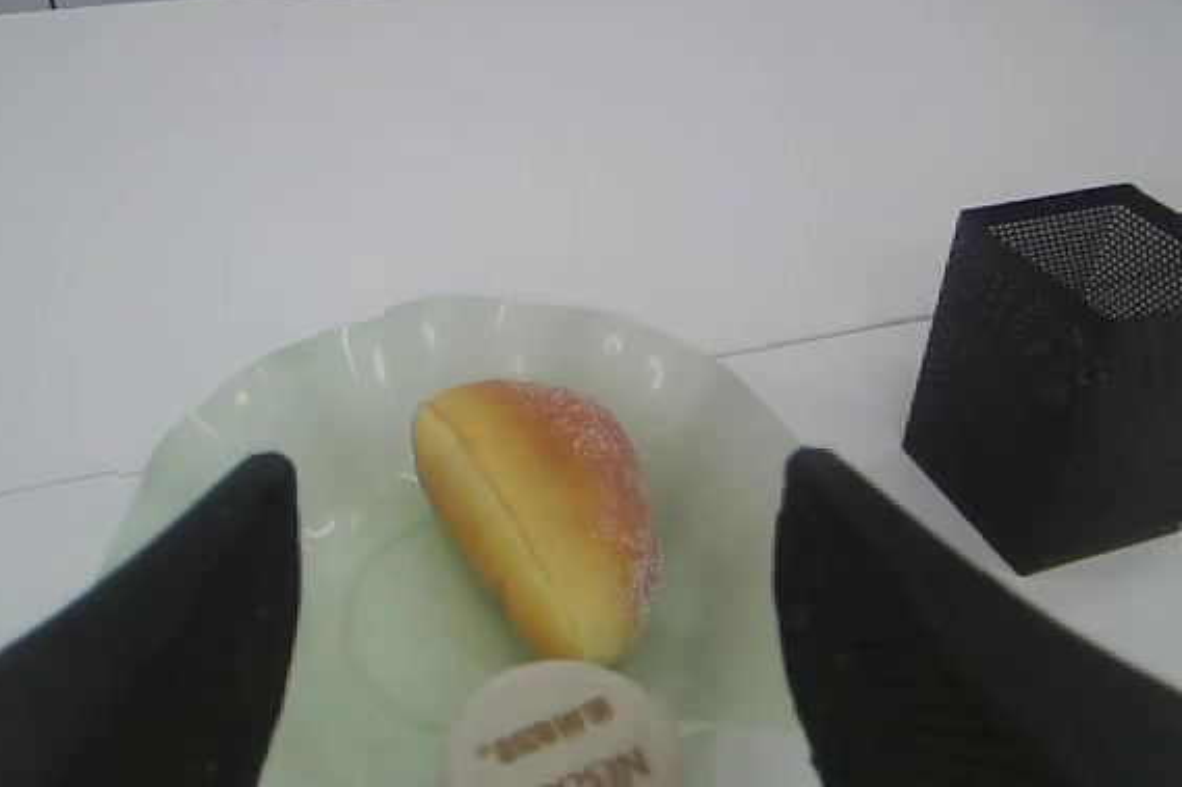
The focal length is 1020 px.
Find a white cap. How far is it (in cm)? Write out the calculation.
Position in the image: (547, 723)
Edge pixels: (453, 723), (672, 723)
Size in pixels = 672 − 453 = 219 px
Actual size ≈ 2.8 cm
Depth = focal length × actual size ÷ size in pixels = 1020 × 2.8 ÷ 219 = 13.0 cm
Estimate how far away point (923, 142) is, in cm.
65.0
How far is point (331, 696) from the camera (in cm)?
31.7
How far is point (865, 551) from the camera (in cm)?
9.3
